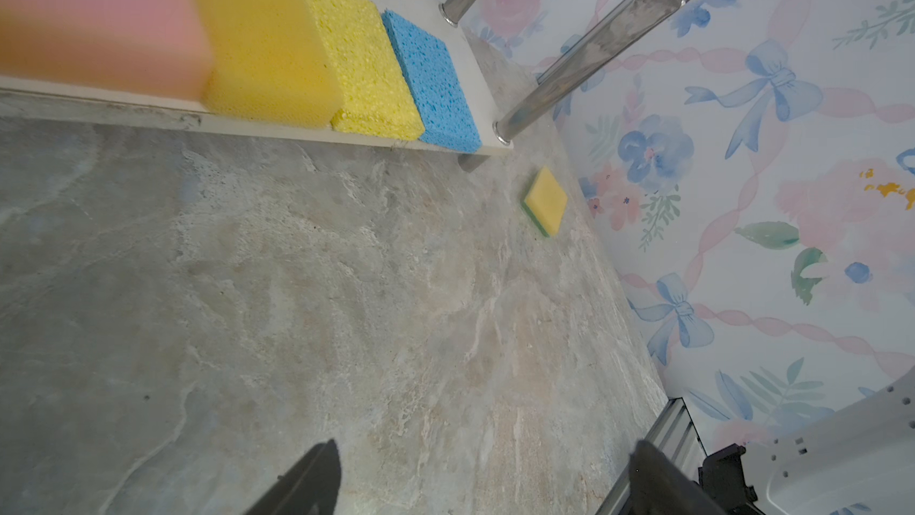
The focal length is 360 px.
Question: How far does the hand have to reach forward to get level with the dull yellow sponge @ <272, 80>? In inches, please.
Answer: approximately 6.1 in

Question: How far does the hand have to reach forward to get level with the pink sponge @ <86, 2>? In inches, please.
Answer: approximately 4.4 in

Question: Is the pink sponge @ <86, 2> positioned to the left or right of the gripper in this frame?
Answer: left

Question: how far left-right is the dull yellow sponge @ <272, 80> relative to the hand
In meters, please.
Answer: 0.112 m to the left

